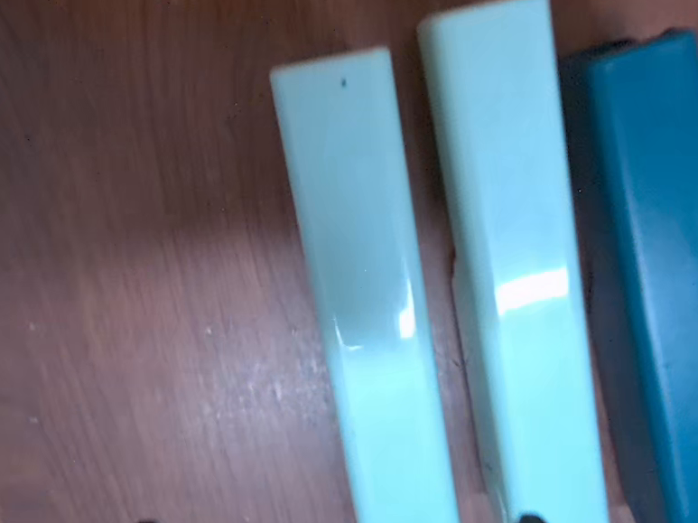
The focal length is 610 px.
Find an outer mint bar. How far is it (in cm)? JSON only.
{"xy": [367, 321], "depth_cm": 14.4}
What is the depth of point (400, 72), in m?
0.17
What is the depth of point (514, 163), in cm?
13.9
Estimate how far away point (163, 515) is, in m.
0.18
